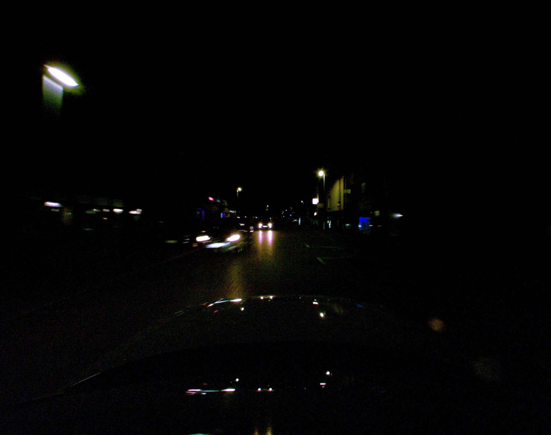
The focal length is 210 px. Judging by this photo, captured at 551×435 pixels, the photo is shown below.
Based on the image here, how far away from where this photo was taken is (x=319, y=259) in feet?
24.7

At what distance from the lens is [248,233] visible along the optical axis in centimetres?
1083

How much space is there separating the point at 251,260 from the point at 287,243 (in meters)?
5.22

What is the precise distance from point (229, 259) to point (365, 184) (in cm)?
1215

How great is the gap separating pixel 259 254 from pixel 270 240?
19.1ft

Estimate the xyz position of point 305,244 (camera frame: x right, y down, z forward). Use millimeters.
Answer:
(1487, 1621, 11843)

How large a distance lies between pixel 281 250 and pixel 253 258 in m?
2.12

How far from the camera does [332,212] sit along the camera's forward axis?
78.6ft

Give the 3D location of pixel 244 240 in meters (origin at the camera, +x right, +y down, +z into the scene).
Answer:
(-1.68, 1.17, 9.97)

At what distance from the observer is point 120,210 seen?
16269mm

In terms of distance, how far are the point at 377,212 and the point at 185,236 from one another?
37.9 feet

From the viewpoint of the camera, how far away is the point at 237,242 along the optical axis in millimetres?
9206

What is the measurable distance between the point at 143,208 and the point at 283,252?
1547 centimetres

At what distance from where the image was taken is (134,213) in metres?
21.0

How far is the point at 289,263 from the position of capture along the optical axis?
7.05 metres

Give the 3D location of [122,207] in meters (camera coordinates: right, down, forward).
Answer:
(-12.36, -0.70, 16.25)

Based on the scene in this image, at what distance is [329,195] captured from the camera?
1001 inches

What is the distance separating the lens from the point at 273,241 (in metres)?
13.9
